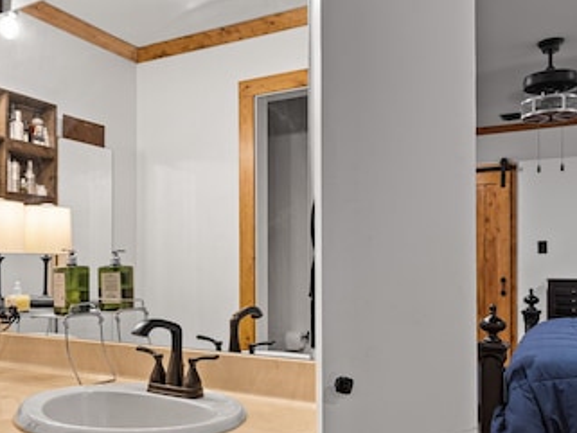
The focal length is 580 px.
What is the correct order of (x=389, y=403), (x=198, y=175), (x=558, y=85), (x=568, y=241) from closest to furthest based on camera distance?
(x=389, y=403) < (x=198, y=175) < (x=558, y=85) < (x=568, y=241)

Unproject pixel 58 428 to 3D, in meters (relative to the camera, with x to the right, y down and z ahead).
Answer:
(-0.47, 0.44, 1.13)

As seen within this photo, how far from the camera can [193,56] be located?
73.6 inches

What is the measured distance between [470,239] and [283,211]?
1.86ft

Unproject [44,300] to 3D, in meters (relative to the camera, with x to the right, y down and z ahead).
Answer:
(-0.86, 0.30, 1.97)

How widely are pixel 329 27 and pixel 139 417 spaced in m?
1.03

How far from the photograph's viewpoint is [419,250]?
119 centimetres

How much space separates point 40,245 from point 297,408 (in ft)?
3.77

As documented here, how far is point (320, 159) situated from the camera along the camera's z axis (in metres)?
1.22

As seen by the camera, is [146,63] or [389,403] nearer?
[389,403]

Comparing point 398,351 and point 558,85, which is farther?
point 558,85

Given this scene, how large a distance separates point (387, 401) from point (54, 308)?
1261 millimetres

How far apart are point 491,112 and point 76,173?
434 cm

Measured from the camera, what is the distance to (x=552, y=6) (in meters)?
3.35

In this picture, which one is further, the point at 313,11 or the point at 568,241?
the point at 568,241

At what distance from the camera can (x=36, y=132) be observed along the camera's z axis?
211cm

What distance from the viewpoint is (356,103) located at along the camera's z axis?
121cm

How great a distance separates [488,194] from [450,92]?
5138 millimetres

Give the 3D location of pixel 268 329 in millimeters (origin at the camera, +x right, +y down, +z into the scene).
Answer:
(-58, 325, 1628)

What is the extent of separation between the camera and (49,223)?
2018mm

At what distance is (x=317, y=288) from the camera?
122 centimetres

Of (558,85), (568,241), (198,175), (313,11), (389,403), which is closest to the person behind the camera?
(389,403)

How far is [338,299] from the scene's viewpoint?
1.18 metres
